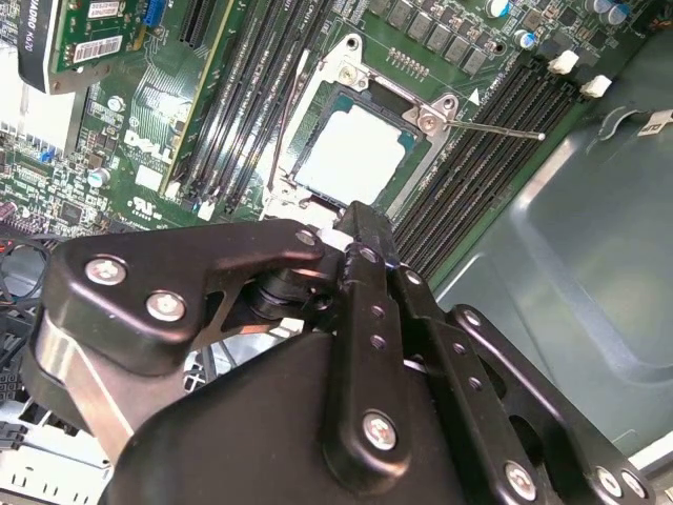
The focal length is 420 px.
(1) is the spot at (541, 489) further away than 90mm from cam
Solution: no
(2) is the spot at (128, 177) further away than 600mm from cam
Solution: no
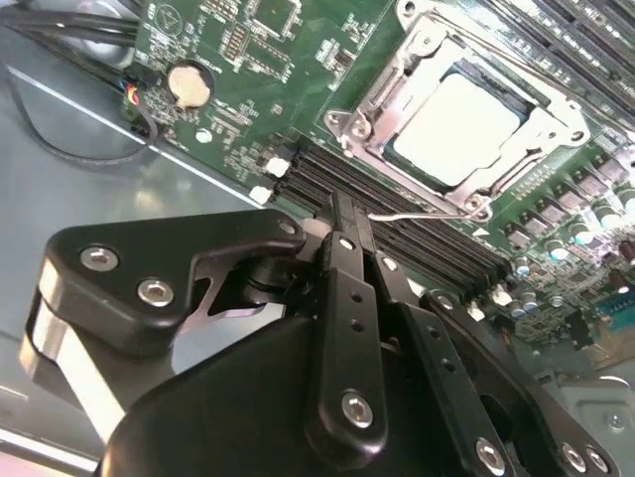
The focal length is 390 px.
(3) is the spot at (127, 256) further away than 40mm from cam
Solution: yes
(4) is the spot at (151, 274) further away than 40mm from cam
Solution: yes
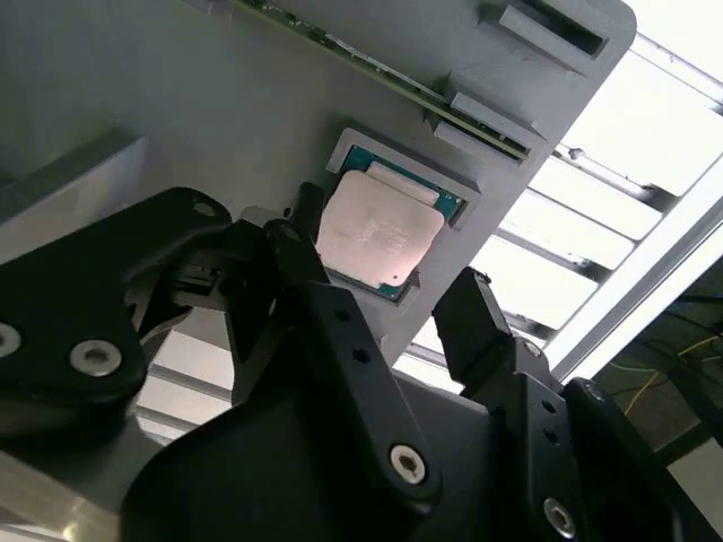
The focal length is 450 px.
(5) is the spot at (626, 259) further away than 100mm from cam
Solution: yes
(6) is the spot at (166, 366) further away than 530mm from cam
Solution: no
